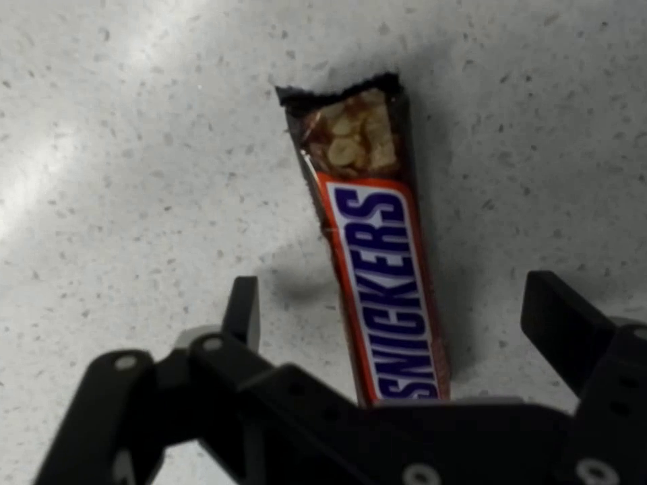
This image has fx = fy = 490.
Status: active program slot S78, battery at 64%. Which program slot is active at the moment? The active program slot is S78.
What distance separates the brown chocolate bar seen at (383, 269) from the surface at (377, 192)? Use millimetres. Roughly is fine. 23mm
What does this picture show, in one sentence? It shows a wrapped Snickers bar on a light speckled surface, with a black gripper reaching in from below.
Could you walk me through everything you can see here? A Snickers bar in a brown wrapper with a red-edged white label and blue lettering lies on a pale, speckled surface. The black parts of a gripper reach in from the bottom edge, with a jaw on either side of the bar. Soft patches of light reflect off the surface on the left.
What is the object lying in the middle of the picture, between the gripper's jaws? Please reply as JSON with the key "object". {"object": "Snickers chocolate bar"}
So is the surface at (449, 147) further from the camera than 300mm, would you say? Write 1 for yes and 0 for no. 0
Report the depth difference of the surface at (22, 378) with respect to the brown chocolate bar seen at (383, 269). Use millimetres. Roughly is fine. 43mm
